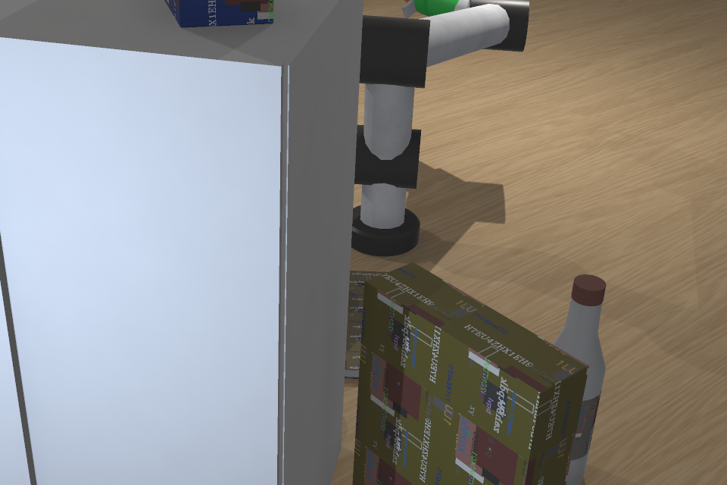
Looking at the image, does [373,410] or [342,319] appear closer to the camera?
[373,410]

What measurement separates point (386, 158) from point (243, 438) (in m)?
0.710

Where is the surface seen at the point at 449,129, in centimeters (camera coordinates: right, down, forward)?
(16.5, -21.6, 185.8)

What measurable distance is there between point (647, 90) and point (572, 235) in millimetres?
761

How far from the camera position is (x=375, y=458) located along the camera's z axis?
88.6 cm

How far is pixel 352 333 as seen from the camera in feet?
3.952

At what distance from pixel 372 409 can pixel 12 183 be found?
38.5cm

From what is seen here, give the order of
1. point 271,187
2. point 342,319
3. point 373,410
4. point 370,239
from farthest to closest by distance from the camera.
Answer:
point 370,239, point 342,319, point 373,410, point 271,187

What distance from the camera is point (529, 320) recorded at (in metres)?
1.278

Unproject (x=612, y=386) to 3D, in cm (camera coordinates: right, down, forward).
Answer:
(29.7, 17.2, 115.9)

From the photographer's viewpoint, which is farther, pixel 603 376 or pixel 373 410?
pixel 603 376

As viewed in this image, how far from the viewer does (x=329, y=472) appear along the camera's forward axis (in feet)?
3.162

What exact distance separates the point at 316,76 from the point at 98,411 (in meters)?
0.291

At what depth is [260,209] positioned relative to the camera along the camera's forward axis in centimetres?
60.6

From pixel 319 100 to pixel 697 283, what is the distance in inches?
35.17

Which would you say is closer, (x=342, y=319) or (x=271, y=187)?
(x=271, y=187)

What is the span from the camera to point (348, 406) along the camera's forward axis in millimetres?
1099

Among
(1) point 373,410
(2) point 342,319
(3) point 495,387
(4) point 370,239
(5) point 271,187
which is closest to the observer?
(5) point 271,187

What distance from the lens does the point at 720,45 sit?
2.461 m

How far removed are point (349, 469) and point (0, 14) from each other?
0.552 metres

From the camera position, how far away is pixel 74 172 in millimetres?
616

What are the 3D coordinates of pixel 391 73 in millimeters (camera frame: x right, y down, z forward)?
(36, -211, 1215)

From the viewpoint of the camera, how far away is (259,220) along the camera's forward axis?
0.609 m
